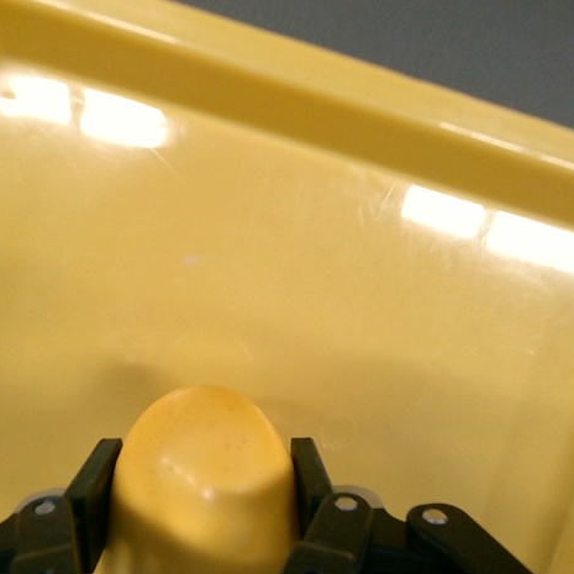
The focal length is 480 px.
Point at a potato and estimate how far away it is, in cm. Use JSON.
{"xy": [200, 475], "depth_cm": 12.6}
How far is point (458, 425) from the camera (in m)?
0.202
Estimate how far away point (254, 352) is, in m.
0.193
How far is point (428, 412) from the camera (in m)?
0.201
